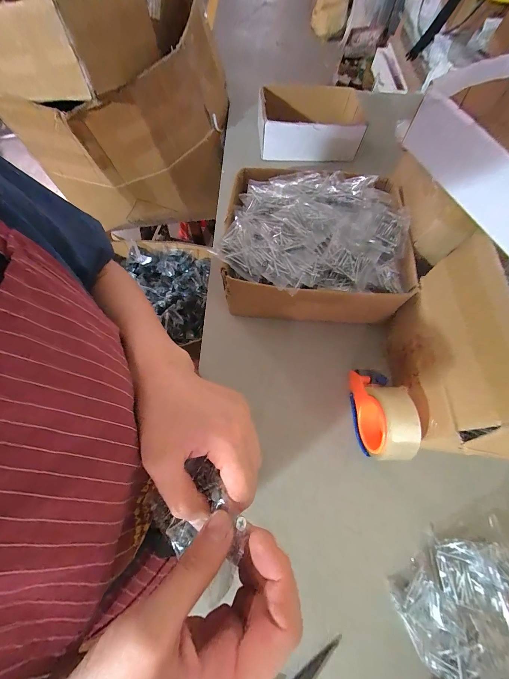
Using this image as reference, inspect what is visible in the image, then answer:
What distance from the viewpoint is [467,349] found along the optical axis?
328 mm

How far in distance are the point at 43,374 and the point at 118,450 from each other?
0.219 ft

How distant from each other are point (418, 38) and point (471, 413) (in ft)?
5.13

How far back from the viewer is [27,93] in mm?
540

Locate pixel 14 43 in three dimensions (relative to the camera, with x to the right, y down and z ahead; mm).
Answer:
(-434, -534, 487)

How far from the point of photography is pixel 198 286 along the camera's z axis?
1.12 m

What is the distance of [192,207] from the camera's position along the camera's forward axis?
2.858 feet

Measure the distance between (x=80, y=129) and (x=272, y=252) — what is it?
1.771 feet

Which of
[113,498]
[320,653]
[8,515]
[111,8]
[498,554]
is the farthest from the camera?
[111,8]

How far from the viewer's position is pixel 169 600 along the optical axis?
0.475ft

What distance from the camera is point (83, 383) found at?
170 millimetres

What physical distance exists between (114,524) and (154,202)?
885 millimetres

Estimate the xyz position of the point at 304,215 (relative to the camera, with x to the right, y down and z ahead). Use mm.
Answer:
(80, -201, 436)

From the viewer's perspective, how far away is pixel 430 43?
107.3 centimetres

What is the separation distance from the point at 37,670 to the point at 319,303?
454mm

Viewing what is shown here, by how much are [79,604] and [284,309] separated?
0.43 m

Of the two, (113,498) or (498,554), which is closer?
(113,498)

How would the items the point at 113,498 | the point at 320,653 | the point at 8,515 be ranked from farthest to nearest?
the point at 320,653 > the point at 113,498 > the point at 8,515

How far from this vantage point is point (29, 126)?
0.61 m

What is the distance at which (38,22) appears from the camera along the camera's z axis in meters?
0.46

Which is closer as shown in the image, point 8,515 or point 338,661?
point 8,515

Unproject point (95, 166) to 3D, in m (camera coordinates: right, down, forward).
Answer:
(-0.396, -0.429, 0.671)

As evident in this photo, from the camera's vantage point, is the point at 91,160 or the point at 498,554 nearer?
the point at 498,554
